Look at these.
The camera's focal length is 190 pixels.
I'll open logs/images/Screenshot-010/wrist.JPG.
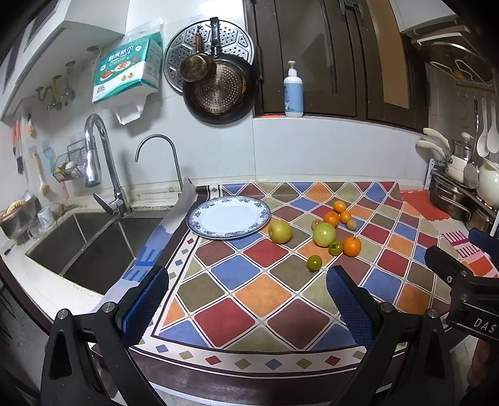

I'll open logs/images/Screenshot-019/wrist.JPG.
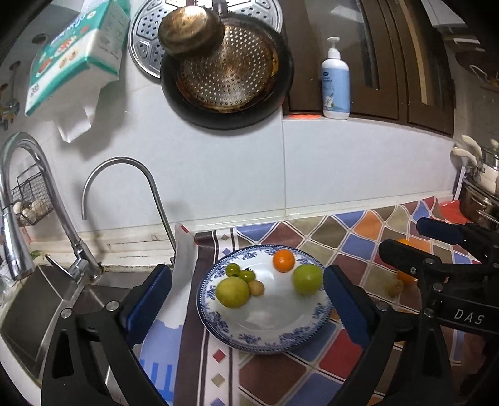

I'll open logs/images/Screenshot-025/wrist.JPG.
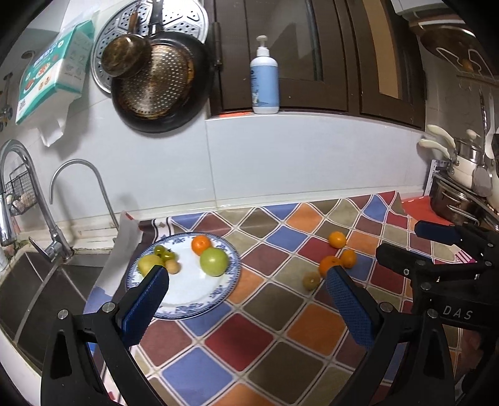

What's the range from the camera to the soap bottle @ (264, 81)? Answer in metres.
0.327
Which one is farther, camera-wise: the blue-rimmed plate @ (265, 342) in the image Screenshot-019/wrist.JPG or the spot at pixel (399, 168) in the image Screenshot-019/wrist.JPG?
spot at pixel (399, 168) in the image Screenshot-019/wrist.JPG
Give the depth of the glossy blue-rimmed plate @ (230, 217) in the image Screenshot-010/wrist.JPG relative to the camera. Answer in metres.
0.506
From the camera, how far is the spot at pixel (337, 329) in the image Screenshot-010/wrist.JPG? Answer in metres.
0.211
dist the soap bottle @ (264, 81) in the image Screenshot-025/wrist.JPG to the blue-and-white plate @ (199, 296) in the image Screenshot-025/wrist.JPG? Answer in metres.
0.420
